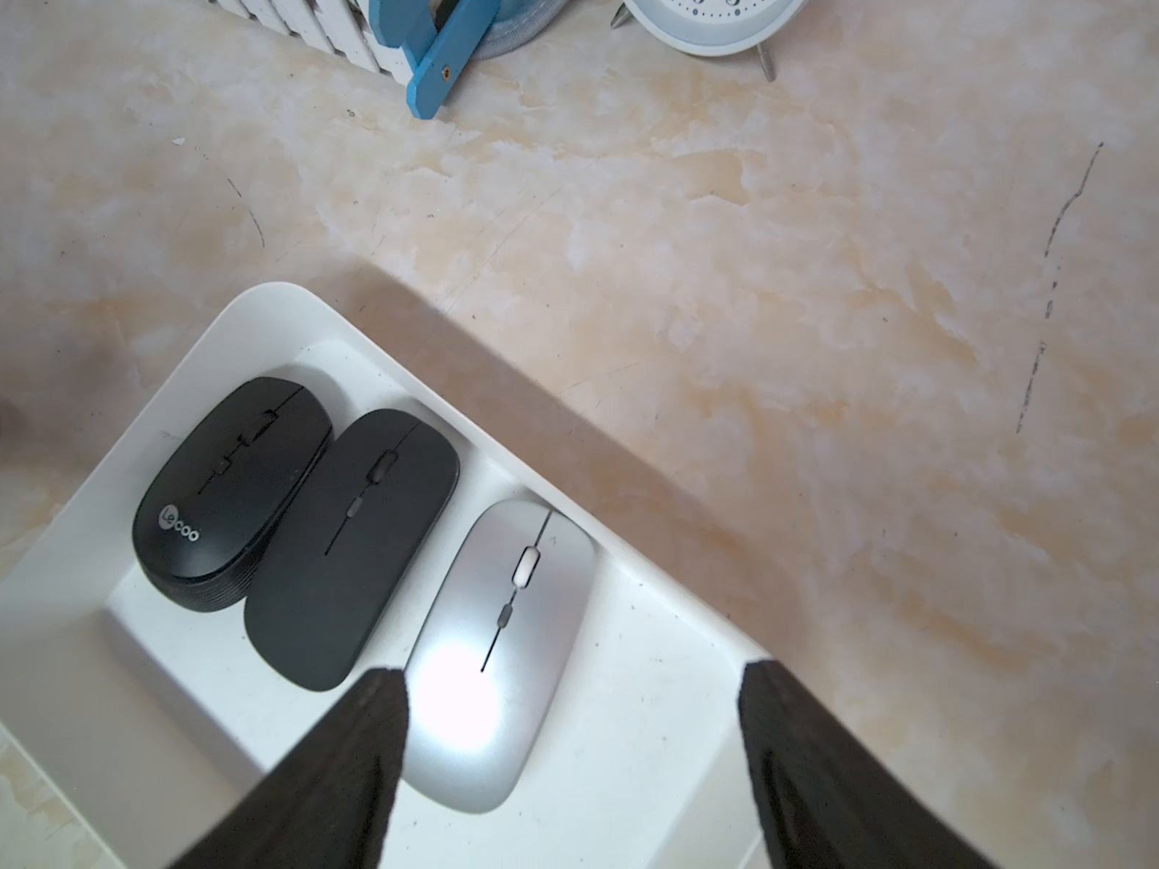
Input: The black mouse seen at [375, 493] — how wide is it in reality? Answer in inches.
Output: 2.2
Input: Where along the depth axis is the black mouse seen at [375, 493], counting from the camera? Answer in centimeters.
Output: 20.1
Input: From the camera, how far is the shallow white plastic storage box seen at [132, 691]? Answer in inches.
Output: 8.5
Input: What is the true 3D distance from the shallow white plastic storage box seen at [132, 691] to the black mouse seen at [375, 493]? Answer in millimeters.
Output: 142
